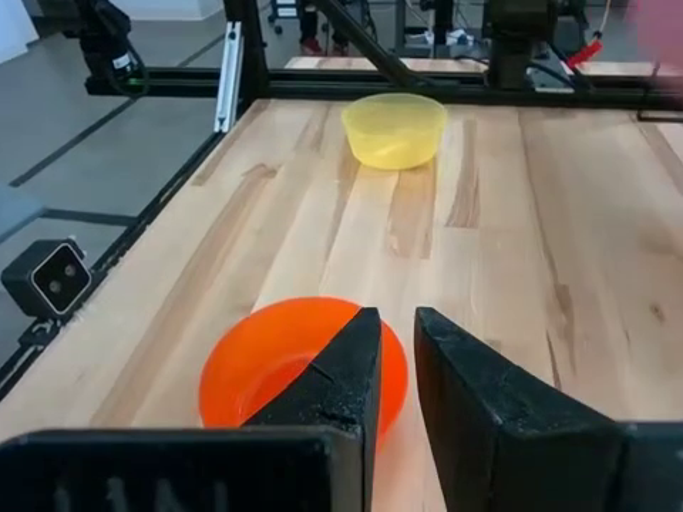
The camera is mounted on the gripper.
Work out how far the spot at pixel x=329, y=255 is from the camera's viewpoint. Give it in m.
Around 0.409 m
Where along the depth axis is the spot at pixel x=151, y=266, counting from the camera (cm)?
Around 41.3 cm
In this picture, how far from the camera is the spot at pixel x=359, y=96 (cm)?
Around 65.6 cm
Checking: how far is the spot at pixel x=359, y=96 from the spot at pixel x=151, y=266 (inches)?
Around 15.3 in
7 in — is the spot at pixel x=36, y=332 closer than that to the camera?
No
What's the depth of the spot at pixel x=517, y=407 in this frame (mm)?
Around 63 mm
